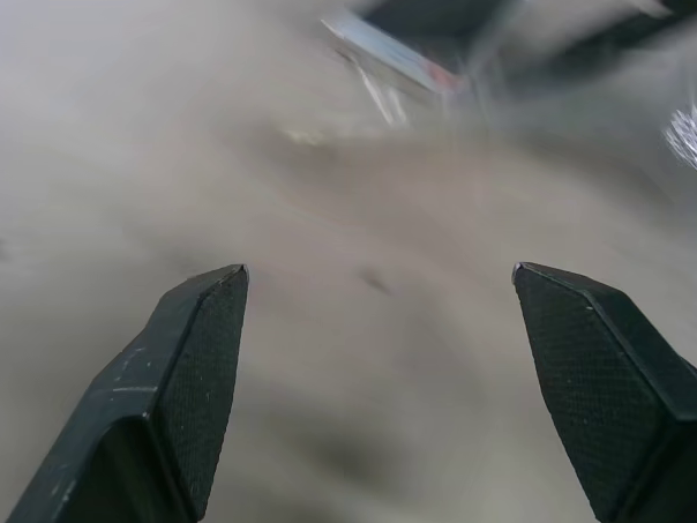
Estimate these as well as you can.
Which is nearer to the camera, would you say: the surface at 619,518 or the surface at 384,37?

the surface at 619,518

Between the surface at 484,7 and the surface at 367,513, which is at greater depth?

the surface at 484,7

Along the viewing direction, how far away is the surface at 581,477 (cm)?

approximately 7.4 cm

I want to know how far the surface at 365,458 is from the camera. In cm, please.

approximately 8.9 cm

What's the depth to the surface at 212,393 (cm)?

approximately 7.6 cm

